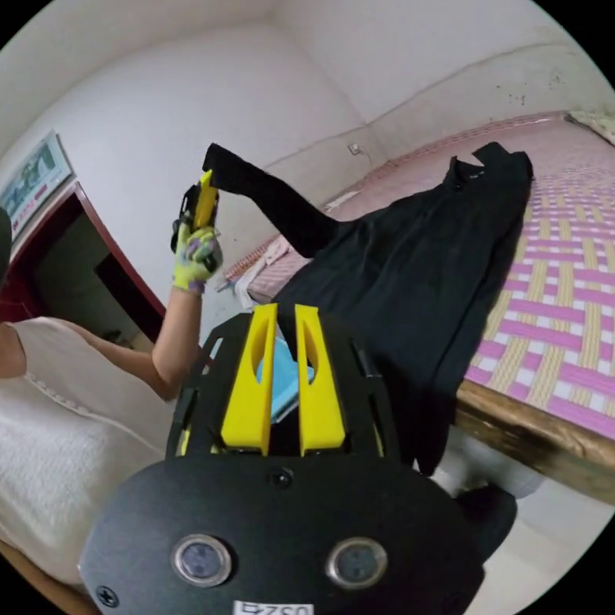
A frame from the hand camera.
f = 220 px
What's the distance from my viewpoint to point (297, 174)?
64.8 in
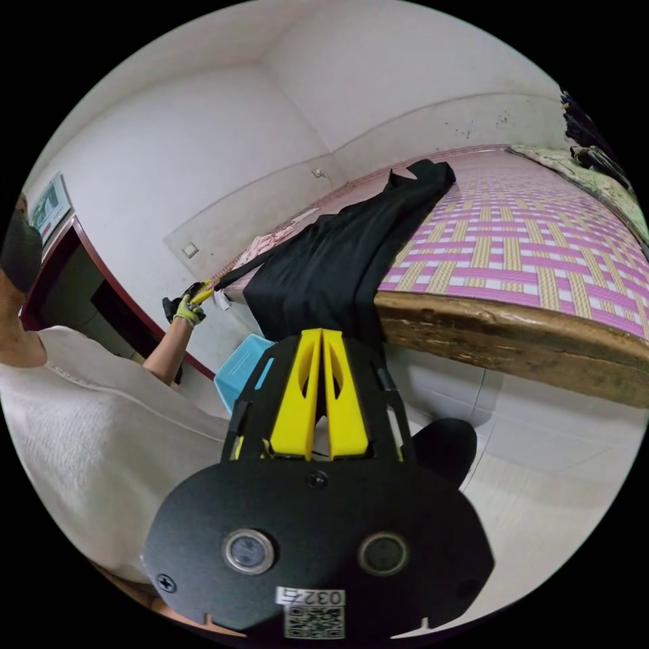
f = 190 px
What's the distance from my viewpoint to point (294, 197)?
65.5 in
